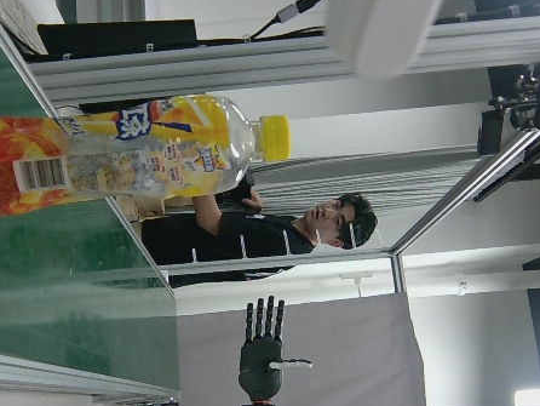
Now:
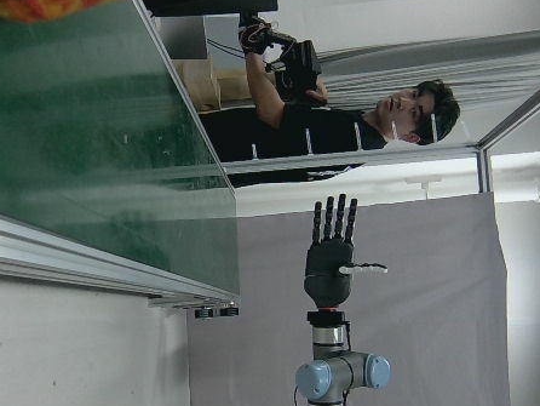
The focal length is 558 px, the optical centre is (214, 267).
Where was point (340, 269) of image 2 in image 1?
[271, 365]
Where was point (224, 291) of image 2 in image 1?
[163, 388]
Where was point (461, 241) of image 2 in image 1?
[381, 336]
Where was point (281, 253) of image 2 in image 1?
[220, 349]
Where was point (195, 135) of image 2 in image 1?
[134, 252]
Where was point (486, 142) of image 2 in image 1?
[398, 247]
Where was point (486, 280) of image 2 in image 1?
[405, 372]
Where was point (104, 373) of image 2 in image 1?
out of view
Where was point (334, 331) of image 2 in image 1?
out of view
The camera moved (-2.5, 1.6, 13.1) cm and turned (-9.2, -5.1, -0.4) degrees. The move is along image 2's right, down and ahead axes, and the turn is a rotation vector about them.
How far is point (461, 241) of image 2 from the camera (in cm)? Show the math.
Same point in image 1: (381, 336)
Lens distortion: small
With the camera's turn undone = (381, 336) rotated by (9.2, 5.1, 0.4) degrees = (435, 248)
Disparity in x = 435 - 461 = -26 px
Pixels from centre = 435 - 214 = 221 px
Depth = (focal length * move right - pixels from centre * move ahead) / disparity = (558 * (-2.5) - 221 * 13.1) / (-26) = (-1395 - 2895.1) / (-26) = -4290.1 / (-26) = 165.0 cm
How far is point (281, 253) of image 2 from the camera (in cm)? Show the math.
Same point in image 1: (220, 349)
Lens distortion: small
With the camera's turn undone = (220, 349) rotated by (9.2, 5.1, 0.4) degrees = (269, 259)
Disparity in x = 269 - 281 = -12 px
Pixels from centre = 269 - 214 = 55 px
Depth = (focal length * move right - pixels from centre * move ahead) / disparity = (558 * (-2.5) - 55 * 13.1) / (-12) = (-1395 - 720.5) / (-12) = -2115.5 / (-12) = 176.3 cm
